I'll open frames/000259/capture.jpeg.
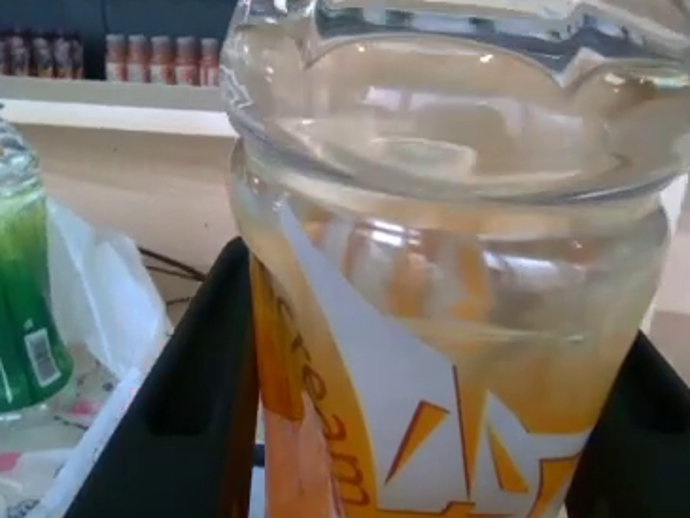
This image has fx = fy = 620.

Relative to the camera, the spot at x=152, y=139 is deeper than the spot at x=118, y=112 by 4.9 in.
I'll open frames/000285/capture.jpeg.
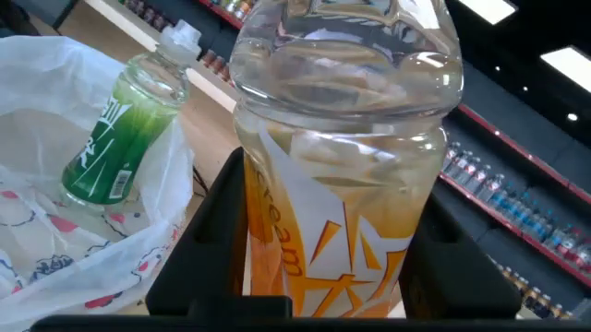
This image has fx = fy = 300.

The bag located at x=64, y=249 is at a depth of 11.2 in.
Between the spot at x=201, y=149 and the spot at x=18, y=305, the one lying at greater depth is the spot at x=201, y=149.
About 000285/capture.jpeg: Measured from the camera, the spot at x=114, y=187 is 13.6 in away.
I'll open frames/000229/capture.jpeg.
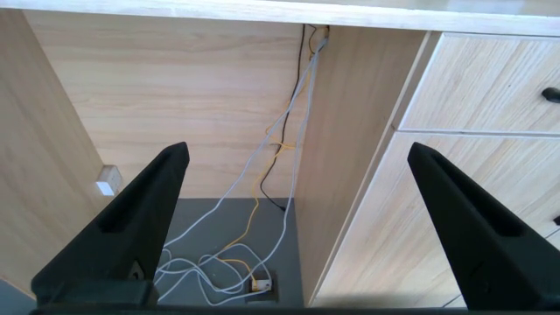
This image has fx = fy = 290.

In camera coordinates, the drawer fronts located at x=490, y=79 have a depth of 12.0 in.
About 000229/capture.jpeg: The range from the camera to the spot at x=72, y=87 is 33.9 in.
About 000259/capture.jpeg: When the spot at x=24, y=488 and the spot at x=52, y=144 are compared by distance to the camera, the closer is the spot at x=24, y=488.
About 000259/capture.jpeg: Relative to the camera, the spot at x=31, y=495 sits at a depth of 13.5 in.
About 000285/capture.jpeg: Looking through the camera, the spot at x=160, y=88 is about 12.2 in away.
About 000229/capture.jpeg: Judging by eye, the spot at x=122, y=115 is 36.9 in from the camera.
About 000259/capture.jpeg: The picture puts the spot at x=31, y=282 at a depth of 15.0 in.
